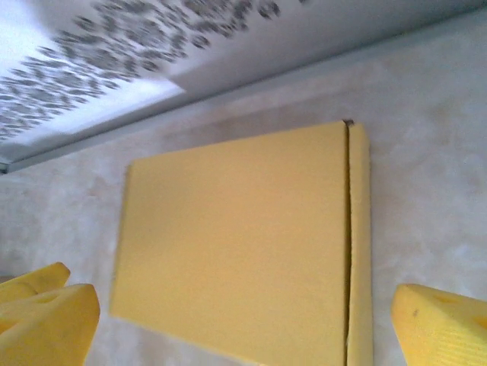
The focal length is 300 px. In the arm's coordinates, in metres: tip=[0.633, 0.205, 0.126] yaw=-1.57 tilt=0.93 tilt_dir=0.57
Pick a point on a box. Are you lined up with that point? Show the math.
Box: pixel (244, 253)
Where the gripper would land if lowered vertically: (326, 290)
Gap right in the image: about -0.048 m
Gap up in the image: about 0.020 m
Image right, in the arm's axes = (cos(yaw), sin(yaw)) = (cos(-1.57), sin(-1.57)) = (0.001, -1.000)
Image up, in the arm's axes = (-sin(yaw), cos(yaw)) = (1.000, 0.001)
Move = gap right * image right + gap up * image up = -0.048 * (0.001, -1.000) + 0.020 * (1.000, 0.001) = (0.020, 0.048) m
Goal = tip + move = (0.633, 0.205) + (0.020, 0.048) = (0.653, 0.253) m
Length of the move = sqrt(0.020^2 + 0.048^2) = 0.052 m
Lined up (within 0.02 m)? 0.052 >= 0.02, so no
